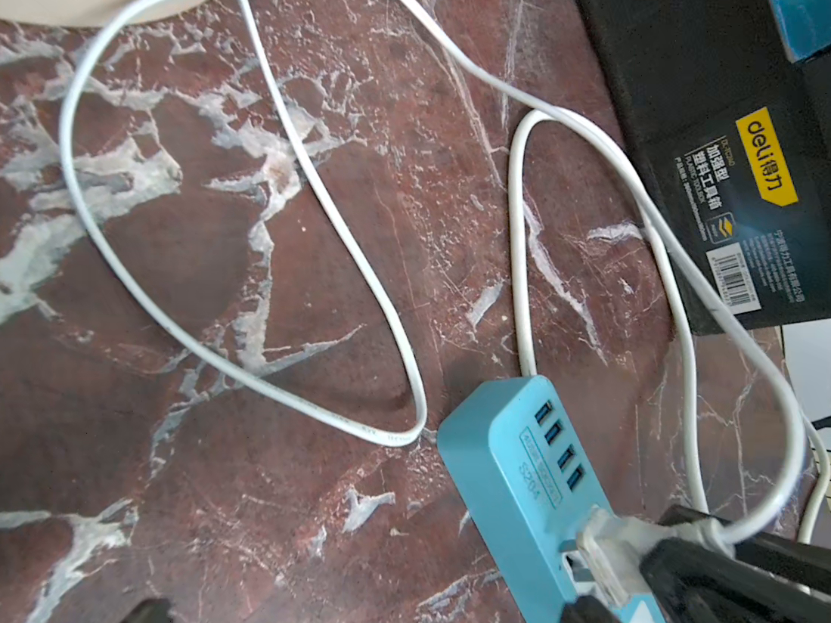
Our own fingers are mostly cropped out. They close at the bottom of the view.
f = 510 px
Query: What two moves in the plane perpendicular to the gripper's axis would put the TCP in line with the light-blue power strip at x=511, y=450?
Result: 2.3 in right, 1.7 in down
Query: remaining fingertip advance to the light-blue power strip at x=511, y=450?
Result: approx. 3.9 in
